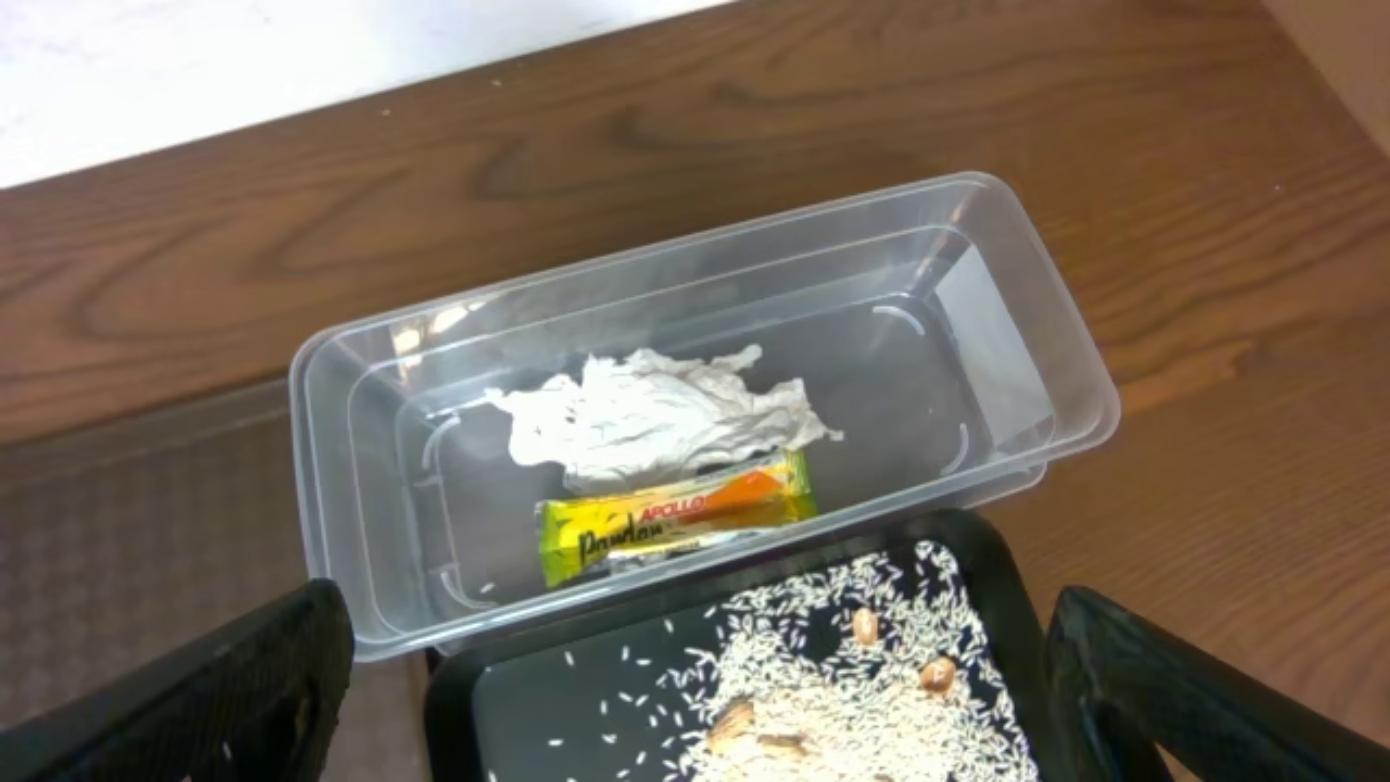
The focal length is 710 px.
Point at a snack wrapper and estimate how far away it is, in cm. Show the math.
Position in the image: (611, 531)
Edge pixels: (542, 545), (809, 487)
Span in the image = sqrt((809 - 542)**2 + (545 - 487)**2) = 273 px
Actual span ~ 13.5 cm
Distance from the camera = focal length * actual span / span in the image = 710 * 13.5 / 273 = 35.1 cm
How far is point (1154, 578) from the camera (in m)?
0.368
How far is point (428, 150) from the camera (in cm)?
44.3
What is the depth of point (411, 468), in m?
0.360
